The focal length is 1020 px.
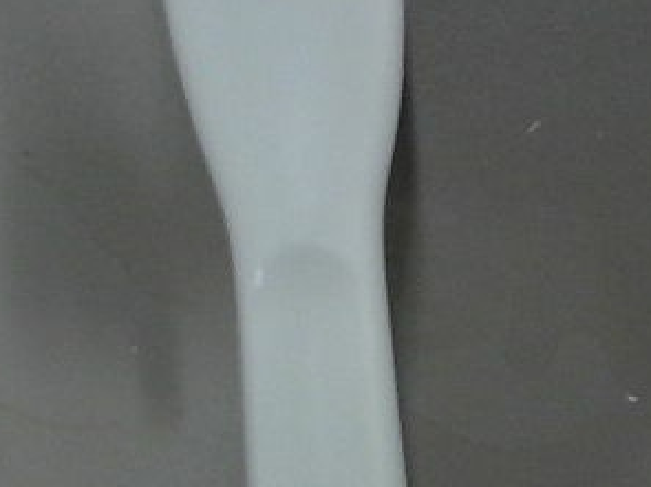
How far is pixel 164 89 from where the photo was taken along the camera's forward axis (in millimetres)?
211

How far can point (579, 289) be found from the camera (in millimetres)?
212

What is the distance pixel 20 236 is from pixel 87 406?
0.04 m

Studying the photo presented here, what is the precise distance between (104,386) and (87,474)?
2.0 cm

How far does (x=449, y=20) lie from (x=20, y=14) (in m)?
0.09

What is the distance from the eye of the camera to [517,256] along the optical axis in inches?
8.34

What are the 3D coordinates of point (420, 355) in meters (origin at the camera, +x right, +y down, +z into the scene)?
(0.020, 0.023, 0.217)

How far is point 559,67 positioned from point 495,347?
0.195ft

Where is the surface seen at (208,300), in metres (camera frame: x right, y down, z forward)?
(-0.025, 0.012, 0.218)

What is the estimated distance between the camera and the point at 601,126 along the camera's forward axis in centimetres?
20.6

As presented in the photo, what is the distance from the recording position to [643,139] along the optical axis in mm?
206

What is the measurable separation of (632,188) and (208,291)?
0.09 metres

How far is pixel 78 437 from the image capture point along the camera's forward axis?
0.742 feet

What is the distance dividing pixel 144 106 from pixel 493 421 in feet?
0.32

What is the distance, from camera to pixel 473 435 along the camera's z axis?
22.0 cm

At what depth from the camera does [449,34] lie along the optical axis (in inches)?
8.06

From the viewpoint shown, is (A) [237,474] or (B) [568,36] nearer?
(B) [568,36]

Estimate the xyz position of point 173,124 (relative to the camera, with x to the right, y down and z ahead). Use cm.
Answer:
(-3.2, -2.5, 21.2)

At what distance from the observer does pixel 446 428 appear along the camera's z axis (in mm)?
220
